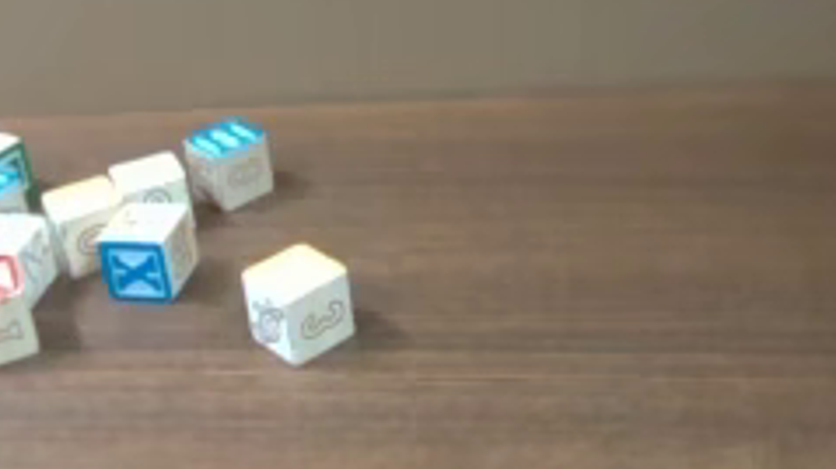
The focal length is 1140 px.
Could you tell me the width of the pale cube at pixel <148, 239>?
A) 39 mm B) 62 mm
A
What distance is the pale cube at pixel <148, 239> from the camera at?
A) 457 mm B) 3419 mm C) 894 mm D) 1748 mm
A
